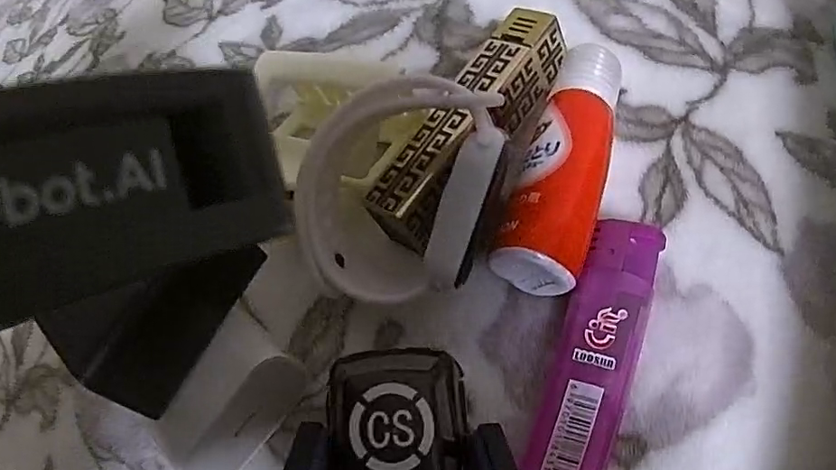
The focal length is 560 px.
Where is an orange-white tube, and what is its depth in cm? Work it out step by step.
Pixel: (555, 181)
Opposite edges: (524, 158), (606, 182)
Size in pixels = √((606 − 524)² + (182 − 158)²) = 85 px
Physical size ≈ 2.0 cm
Depth = focal length × physical size / size in pixels = 560 × 2.0 / 85 = 13.2 cm
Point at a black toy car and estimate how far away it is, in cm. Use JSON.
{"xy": [396, 468], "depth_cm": 10.5}
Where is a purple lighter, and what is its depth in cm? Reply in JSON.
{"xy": [599, 371], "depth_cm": 11.5}
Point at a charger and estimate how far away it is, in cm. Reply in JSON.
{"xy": [221, 380], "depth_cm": 12.6}
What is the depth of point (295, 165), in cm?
16.4
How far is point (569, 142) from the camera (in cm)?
12.4
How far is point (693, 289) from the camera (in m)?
0.124
